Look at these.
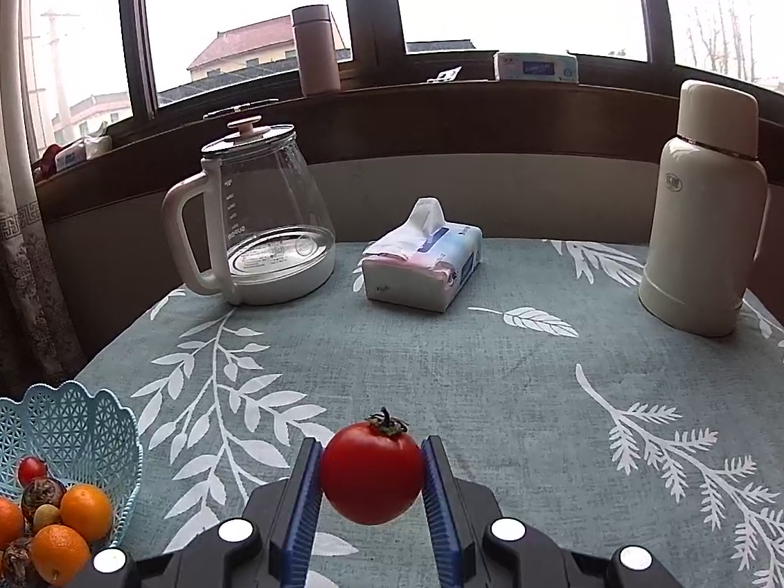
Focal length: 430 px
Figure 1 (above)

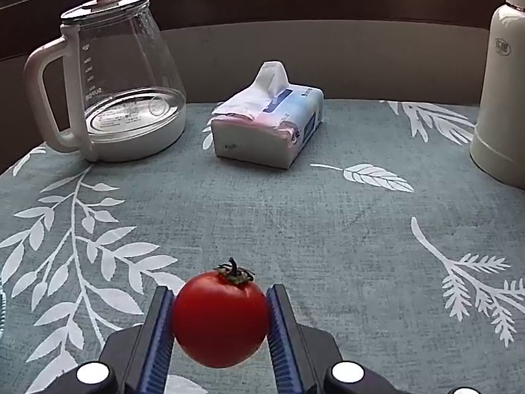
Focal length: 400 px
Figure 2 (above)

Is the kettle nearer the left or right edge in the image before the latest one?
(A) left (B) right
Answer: (A)
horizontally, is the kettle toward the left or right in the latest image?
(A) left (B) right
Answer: (A)
